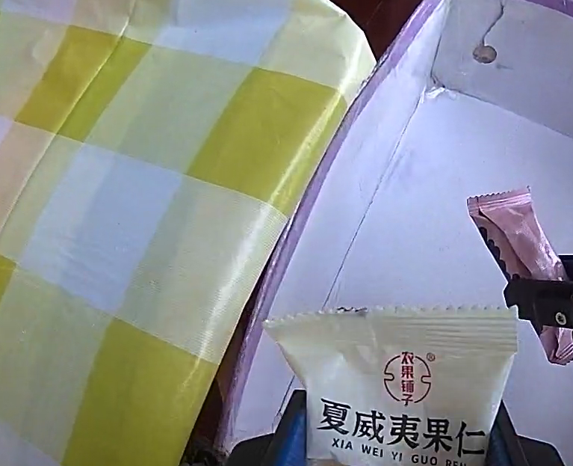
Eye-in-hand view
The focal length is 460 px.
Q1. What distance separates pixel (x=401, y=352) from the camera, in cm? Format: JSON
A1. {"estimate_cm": 10.3}

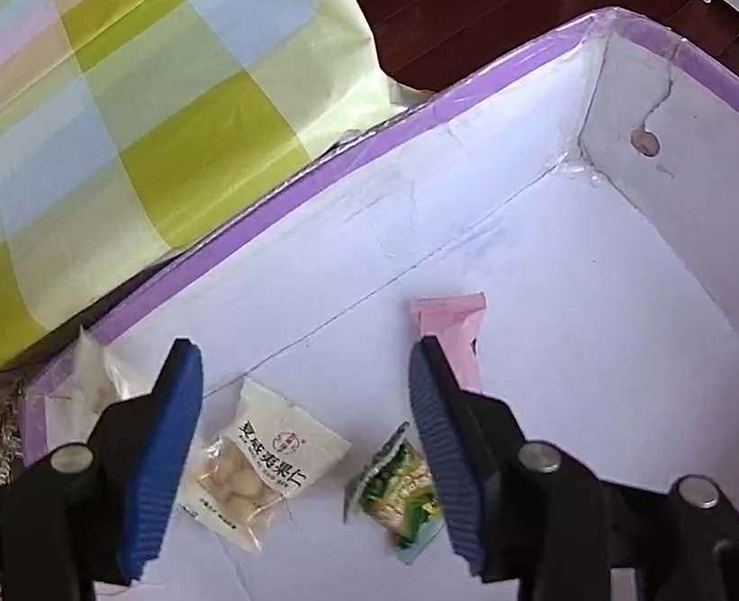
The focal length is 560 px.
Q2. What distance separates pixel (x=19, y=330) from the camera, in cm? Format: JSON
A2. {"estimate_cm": 17.0}

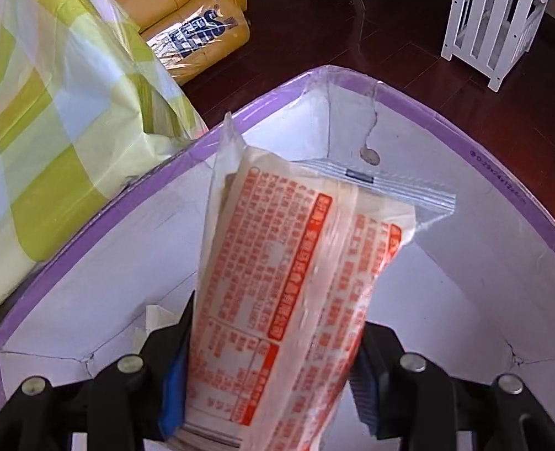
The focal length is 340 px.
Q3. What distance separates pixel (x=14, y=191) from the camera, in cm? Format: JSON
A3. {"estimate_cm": 15.9}

